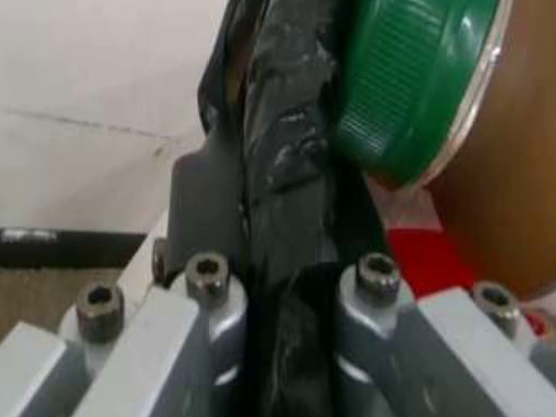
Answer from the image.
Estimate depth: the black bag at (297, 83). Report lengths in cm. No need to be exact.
11 cm
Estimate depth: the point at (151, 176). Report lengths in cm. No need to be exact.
51 cm
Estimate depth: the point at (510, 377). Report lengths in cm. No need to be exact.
8 cm
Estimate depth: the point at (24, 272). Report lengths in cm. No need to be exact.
53 cm
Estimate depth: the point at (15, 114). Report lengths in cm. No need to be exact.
38 cm
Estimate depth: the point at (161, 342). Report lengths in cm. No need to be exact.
8 cm
